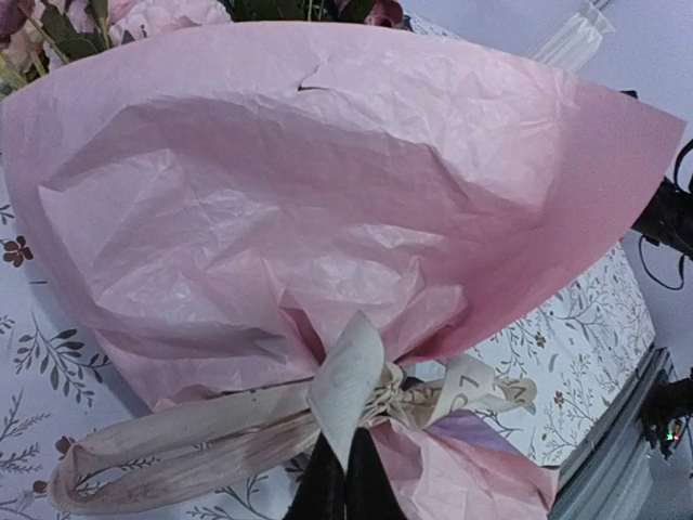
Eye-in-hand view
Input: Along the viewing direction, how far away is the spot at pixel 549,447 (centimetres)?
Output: Approximately 26.5 centimetres.
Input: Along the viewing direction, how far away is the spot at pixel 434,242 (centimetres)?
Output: Approximately 14.9 centimetres.
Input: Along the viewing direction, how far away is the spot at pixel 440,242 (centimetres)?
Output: Approximately 14.9 centimetres.
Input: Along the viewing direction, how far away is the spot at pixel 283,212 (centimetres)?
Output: Approximately 13.3 centimetres.
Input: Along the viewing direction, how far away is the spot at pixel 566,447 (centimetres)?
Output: Approximately 27.6 centimetres.
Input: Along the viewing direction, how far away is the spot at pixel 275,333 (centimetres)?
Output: Approximately 14.0 centimetres.
